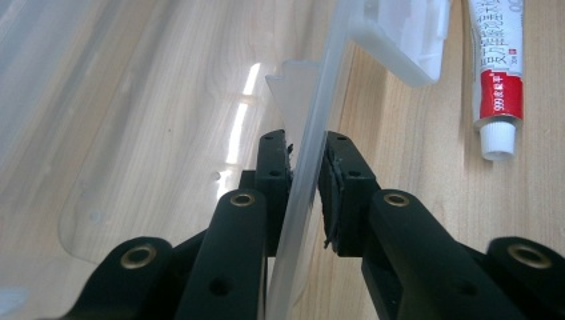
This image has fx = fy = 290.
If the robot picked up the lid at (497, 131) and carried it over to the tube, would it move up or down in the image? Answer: up
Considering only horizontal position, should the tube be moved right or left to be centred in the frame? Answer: left
